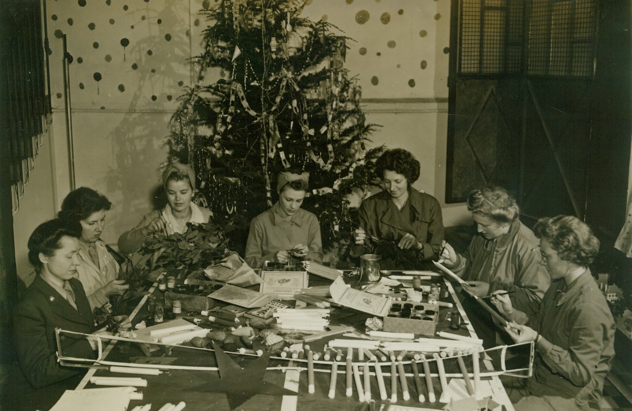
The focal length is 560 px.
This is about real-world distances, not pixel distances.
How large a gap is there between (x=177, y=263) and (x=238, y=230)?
1.80 meters

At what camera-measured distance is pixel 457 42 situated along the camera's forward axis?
17.4ft

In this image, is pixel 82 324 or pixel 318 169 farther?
pixel 318 169

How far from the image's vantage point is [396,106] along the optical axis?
5609 millimetres

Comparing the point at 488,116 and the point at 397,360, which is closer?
the point at 397,360

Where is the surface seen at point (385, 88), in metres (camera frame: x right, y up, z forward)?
(0.69, 1.16, 5.52)

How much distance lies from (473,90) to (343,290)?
10.4 ft

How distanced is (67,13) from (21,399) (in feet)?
12.3

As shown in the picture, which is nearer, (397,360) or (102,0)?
(397,360)

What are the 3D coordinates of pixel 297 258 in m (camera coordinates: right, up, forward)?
(-0.13, -0.38, 3.96)

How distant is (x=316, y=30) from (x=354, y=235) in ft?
6.42

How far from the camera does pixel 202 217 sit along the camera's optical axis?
14.3 feet

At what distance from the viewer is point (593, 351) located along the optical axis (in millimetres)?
2631

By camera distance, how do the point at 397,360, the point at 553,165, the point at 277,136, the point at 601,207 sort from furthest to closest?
the point at 277,136
the point at 553,165
the point at 601,207
the point at 397,360

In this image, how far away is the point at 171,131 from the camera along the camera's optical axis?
18.9 ft

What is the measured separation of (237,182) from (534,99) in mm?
2682

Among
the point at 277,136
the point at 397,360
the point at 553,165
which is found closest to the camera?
the point at 397,360

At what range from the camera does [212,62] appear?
5.45 m

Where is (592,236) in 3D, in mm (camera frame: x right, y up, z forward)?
(1356, -152, 2752)

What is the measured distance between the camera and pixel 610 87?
3.43 metres

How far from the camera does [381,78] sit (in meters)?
5.47

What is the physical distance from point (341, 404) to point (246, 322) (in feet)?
2.65

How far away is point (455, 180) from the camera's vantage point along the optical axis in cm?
566
